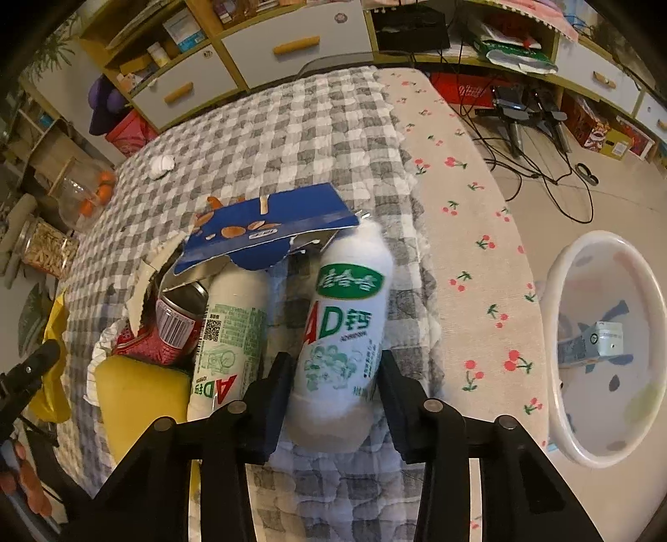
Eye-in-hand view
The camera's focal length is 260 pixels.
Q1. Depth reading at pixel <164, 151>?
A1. About 11.0 in.

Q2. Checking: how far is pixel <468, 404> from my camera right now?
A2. About 4.6 in.

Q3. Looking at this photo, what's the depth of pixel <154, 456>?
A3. About 1.9 in.

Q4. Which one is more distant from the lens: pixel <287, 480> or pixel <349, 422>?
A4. Pixel <287, 480>.

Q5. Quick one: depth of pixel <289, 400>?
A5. About 3.7 in.

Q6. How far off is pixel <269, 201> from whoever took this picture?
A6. About 5.5 in.

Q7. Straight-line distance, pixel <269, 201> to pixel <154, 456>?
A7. About 5.3 in.

